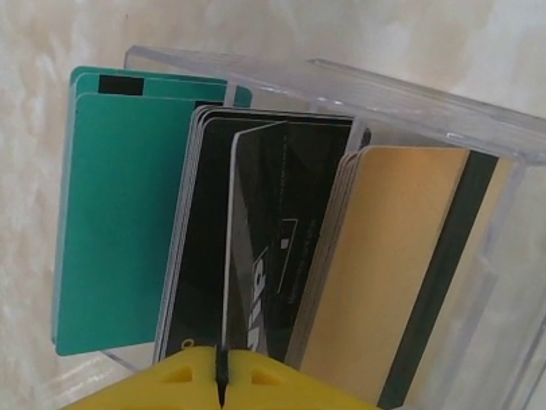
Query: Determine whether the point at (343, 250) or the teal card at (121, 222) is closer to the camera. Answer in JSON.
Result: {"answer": "point at (343, 250)"}
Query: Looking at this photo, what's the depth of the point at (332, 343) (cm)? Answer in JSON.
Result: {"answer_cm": 13.9}
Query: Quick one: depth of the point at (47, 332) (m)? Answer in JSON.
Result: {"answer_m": 0.322}
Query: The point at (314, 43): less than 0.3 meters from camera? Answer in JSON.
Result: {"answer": true}
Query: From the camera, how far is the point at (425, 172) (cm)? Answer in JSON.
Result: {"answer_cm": 12.8}
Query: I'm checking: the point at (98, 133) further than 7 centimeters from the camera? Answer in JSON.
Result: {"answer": true}
